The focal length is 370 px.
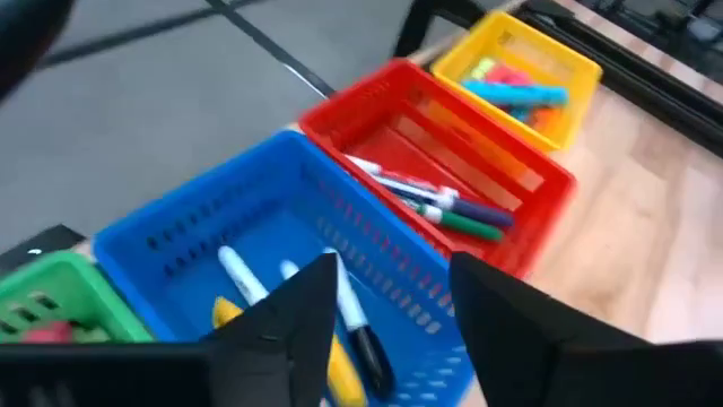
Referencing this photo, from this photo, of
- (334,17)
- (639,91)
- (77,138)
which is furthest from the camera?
(334,17)

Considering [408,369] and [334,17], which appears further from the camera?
[334,17]

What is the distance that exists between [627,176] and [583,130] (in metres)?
0.063

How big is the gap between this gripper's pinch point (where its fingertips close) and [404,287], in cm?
10.1

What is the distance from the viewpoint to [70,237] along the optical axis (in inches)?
21.16

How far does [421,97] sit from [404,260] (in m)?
0.140

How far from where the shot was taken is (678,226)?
1.061 feet

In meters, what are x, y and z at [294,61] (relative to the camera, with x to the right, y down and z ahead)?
(-0.314, -0.656, 1.648)

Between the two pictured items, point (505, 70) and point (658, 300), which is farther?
point (505, 70)

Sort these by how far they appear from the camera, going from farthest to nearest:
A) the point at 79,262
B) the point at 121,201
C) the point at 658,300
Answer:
1. the point at 121,201
2. the point at 658,300
3. the point at 79,262

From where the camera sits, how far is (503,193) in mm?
281

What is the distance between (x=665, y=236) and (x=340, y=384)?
1.016 feet

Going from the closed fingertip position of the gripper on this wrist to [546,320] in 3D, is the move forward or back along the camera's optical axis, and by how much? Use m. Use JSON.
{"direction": "back", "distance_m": 0.044}

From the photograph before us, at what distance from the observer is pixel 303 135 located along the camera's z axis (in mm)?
207

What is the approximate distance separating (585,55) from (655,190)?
19.1cm

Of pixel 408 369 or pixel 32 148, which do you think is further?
pixel 32 148

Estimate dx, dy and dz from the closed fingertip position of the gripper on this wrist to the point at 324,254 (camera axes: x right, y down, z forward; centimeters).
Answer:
(-2.1, -0.6, -0.6)

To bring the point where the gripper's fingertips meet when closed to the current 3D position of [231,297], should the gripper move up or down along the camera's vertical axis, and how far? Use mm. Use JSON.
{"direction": "down", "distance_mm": 31}

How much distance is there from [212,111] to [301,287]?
146.0cm

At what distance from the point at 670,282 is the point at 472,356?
0.288 m

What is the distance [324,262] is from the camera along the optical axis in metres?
0.096

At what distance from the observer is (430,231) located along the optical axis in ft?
0.618

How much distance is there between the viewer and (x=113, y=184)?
1.121m

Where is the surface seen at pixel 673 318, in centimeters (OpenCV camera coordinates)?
(22.7, 8.2, 26.5)

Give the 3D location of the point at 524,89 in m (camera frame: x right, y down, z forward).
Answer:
(0.140, -0.102, 0.317)

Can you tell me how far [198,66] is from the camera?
149.4 centimetres

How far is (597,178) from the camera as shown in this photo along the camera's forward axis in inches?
13.24
